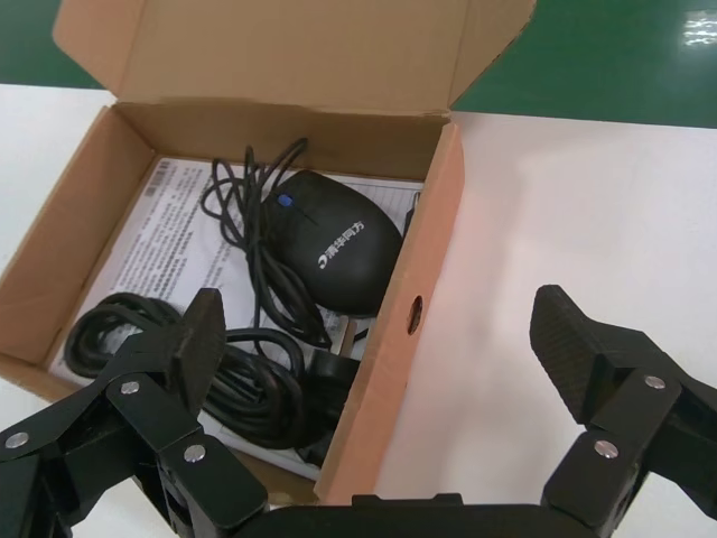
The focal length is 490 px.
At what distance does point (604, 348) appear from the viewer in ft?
0.371

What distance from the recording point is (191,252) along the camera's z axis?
0.986ft

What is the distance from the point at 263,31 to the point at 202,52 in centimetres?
4.2

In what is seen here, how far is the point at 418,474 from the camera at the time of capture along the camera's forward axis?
21.6 centimetres

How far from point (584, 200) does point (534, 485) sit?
0.134m

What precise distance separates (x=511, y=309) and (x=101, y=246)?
0.854ft

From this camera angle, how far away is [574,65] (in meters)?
0.293

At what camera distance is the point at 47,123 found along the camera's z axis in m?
0.417

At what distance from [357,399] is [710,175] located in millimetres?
190

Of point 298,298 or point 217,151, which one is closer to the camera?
point 298,298

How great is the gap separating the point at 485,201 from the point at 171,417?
0.670ft

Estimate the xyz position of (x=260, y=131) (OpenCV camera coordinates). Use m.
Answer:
(-0.058, -0.080, 0.286)

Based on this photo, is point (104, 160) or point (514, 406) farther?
point (104, 160)

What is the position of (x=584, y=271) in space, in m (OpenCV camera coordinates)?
(0.104, 0.001, 0.225)

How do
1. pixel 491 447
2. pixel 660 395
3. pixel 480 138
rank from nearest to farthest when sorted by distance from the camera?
1. pixel 660 395
2. pixel 491 447
3. pixel 480 138

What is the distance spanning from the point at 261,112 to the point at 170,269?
0.364 feet

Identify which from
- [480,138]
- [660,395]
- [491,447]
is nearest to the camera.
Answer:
[660,395]

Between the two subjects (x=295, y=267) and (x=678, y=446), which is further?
(x=295, y=267)

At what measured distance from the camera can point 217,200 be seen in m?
0.300

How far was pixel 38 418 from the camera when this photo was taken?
3.64 inches

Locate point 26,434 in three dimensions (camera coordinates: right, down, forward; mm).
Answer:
(-61, 31, 88)

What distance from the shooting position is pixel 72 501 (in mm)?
91

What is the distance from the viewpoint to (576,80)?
28.8 cm
